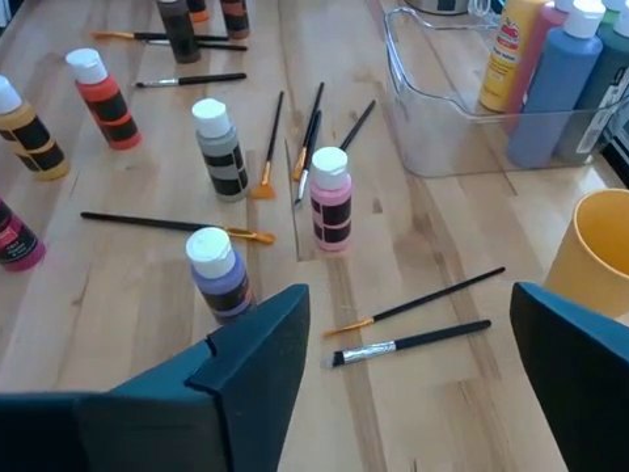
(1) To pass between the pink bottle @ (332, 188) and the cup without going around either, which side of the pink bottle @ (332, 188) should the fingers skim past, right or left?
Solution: right
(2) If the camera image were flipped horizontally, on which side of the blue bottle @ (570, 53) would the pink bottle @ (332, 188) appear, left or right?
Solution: right
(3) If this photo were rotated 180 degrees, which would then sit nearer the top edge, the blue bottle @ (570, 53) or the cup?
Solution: the cup
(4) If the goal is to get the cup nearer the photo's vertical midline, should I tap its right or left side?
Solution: right
